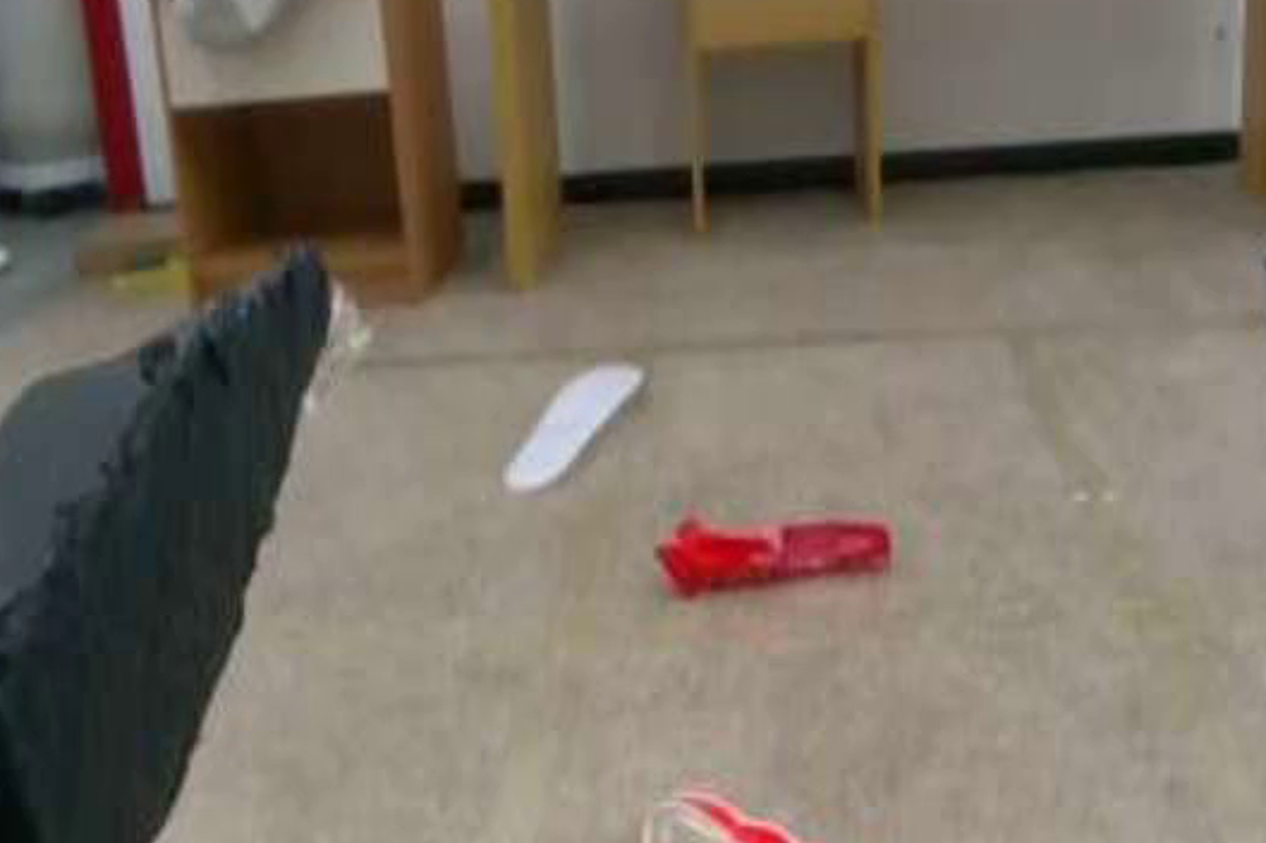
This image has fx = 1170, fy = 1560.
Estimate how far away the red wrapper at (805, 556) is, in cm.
115.5
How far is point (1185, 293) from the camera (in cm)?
171.2
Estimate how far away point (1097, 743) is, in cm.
91.9
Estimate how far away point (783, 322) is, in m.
1.750
